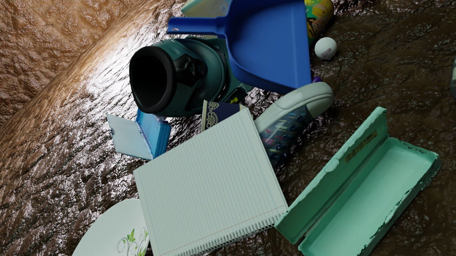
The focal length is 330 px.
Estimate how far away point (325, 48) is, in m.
0.591
